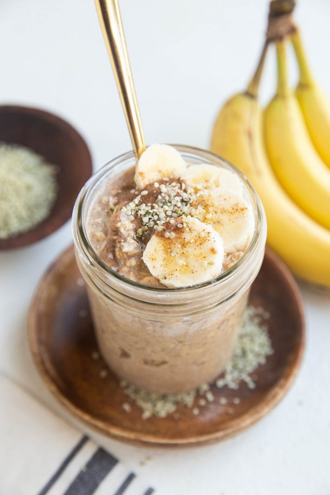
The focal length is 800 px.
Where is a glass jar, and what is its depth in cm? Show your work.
Location: (165, 314)
Opposite edges: (131, 153), (177, 391)
Apparent span = sqrt((177 - 131)^2 + (391 - 153)^2) = 242 px
Real span: about 11.0 cm
Depth = focal length * real span / apparent span = 800 * 11.0 / 242 = 36.4 cm
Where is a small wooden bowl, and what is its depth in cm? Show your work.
Location: (106, 393)
Opposite edges: (32, 354), (298, 368)
Apparent span = sqrt((298 - 32)^2 + (368 - 354)^2) = 266 px
Real span: about 13.8 cm
Depth = focal length * real span / apparent span = 800 * 13.8 / 266 = 41.5 cm
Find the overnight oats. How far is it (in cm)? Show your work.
Location: (168, 263)
Opposite edges: (166, 392), (171, 146)
Apparent span = sqrt((171 - 166)^2 + (392 - 146)^2) = 246 px
Real span: about 10.8 cm
Depth = focal length * real span / apparent span = 800 * 10.8 / 246 = 35.1 cm
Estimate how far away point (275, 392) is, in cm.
39.6
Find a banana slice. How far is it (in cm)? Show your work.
Location: (185, 253)
Opposite edges: (144, 262), (222, 245)
Apparent span = sqrt((222 - 144)^2 + (262 - 245)^2) = 80 px
Real span: about 3.4 cm
Depth = focal length * real span / apparent span = 800 * 3.4 / 80 = 34.0 cm
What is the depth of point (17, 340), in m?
0.44
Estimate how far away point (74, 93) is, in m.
0.55
